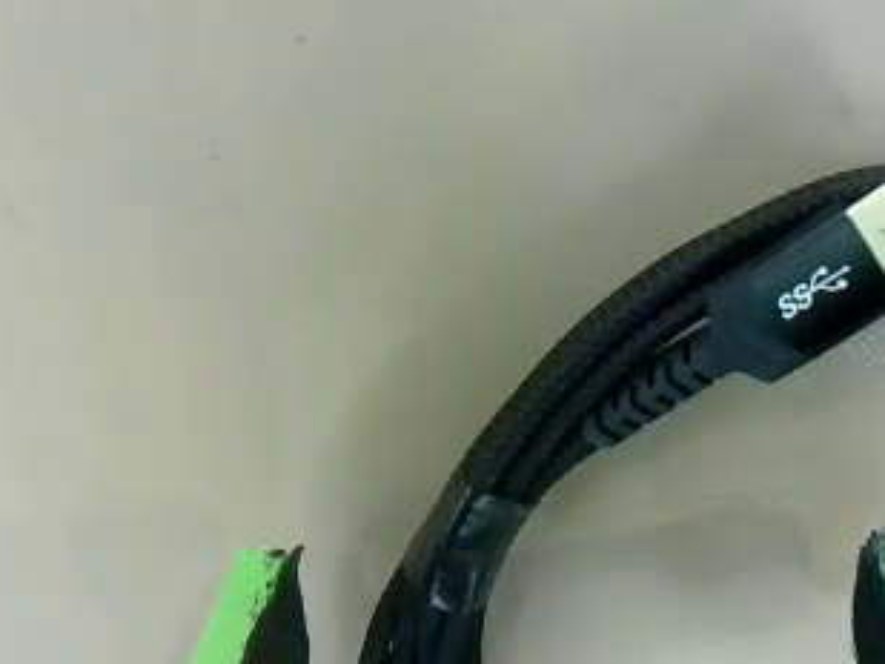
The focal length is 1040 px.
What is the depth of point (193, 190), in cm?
14.9
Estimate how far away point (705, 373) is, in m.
0.13
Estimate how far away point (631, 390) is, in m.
0.14
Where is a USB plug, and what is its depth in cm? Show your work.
Location: (797, 301)
Edge pixels: (805, 230), (863, 325)
Span in pixels = sqrt((863 - 805)^2 + (325 - 230)^2) = 111 px
Actual span ≈ 1.4 cm
Depth = focal length * actual span / span in pixels = 1040 * 1.4 / 111 = 13.1 cm
